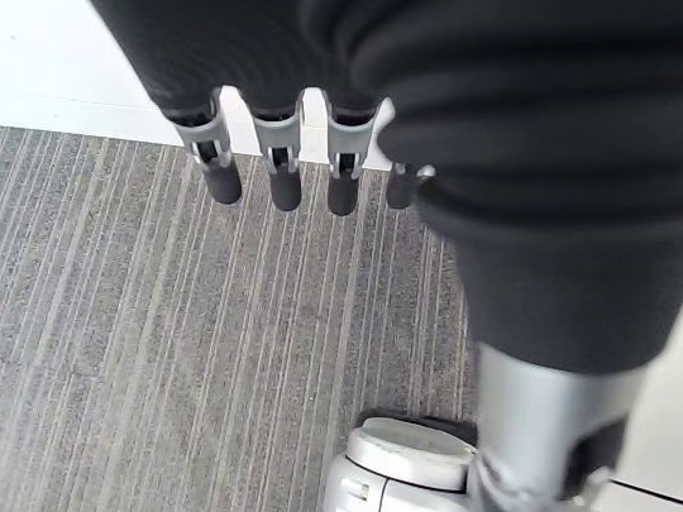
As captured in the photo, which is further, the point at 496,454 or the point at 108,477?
the point at 108,477

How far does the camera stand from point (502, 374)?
0.305 feet

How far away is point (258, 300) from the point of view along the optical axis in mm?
645

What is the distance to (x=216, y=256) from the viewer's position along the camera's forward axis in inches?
26.32

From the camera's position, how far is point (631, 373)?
0.081 m

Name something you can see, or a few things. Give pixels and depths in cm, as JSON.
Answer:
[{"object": "floor", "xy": [113, 317], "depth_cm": 64.1}]

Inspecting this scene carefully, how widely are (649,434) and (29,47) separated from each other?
0.925m

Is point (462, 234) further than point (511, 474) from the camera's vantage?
No

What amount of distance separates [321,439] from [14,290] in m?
0.584

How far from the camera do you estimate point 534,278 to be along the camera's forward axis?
0.229ft

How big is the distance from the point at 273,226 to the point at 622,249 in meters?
0.644

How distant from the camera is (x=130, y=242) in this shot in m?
0.680

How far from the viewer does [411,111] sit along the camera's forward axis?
67mm

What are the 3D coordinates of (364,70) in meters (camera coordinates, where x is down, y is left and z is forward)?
(-0.032, -0.004, 0.066)

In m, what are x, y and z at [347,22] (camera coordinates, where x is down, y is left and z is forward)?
(-0.037, -0.001, 0.061)

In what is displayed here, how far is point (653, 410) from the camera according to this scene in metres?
0.347

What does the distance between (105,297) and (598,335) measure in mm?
735

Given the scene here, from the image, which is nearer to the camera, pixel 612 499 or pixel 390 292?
pixel 612 499
